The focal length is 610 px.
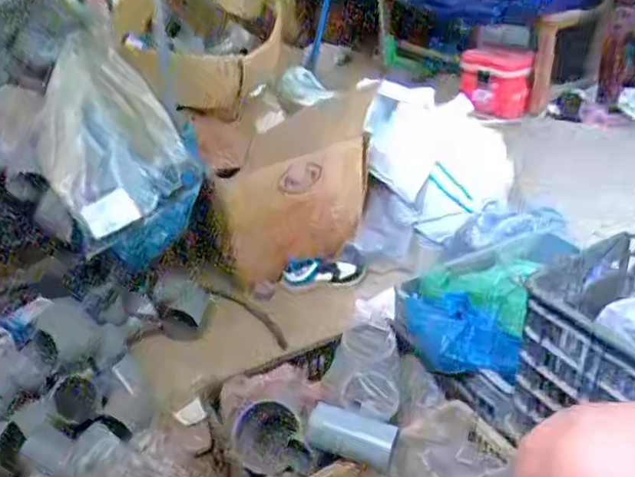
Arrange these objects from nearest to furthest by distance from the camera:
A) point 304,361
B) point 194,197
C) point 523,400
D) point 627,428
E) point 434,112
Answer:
point 627,428 → point 523,400 → point 304,361 → point 194,197 → point 434,112

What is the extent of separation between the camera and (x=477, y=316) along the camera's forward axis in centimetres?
116.8

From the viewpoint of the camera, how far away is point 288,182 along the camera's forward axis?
1.562m

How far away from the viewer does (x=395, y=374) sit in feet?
3.551

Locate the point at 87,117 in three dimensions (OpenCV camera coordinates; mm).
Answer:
(-503, -266, 1329)

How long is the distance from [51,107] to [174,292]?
0.505 m

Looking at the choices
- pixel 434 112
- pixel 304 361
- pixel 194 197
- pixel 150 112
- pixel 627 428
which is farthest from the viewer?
pixel 434 112

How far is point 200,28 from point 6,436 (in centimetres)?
126.9

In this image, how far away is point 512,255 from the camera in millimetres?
1492

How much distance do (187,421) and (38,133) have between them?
2.344 ft

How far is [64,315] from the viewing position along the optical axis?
1.558 m

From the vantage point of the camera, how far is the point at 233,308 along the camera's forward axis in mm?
1499

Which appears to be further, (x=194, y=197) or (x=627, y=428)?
(x=194, y=197)

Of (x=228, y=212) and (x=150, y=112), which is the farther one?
(x=228, y=212)

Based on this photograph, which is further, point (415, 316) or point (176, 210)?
point (176, 210)

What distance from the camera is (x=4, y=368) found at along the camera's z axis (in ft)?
4.707

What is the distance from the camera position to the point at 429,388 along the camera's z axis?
107.0 cm

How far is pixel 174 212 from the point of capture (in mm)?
1453

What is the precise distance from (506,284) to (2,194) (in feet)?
3.821

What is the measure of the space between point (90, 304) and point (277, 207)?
1.769 ft

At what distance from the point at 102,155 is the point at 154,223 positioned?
19.3cm

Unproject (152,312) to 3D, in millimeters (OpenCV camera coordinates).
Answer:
(-405, 181, 1482)

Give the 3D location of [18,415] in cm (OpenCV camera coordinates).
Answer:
(-59.7, 35.2, 119.5)
